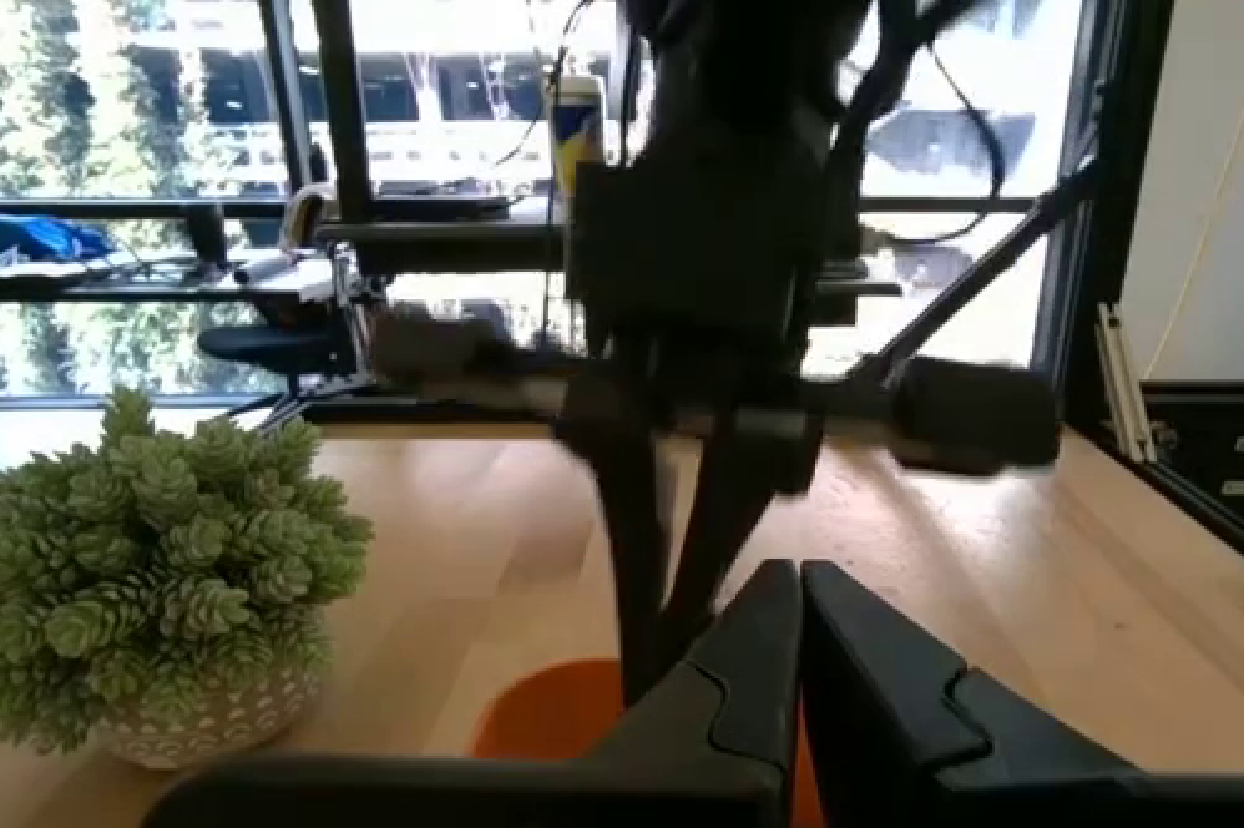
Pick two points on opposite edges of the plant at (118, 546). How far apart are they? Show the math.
True size ≈ 10.8 cm
Endpoints: (81, 448), (185, 720)
Size in pixels = sqrt((185 - 81)^2 + (720 - 448)^2) = 291 px
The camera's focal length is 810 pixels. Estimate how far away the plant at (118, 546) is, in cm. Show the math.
Depth = focal length * true size / size in pixels = 810 * 10.8 / 291 = 30.1 cm
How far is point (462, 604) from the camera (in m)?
0.46
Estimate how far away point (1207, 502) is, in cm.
57.8
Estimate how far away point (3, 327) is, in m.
3.37
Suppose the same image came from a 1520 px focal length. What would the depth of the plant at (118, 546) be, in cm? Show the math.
Depth = focal length * true size / size in pixels = 1520 * 10.8 / 291 = 56.4 cm
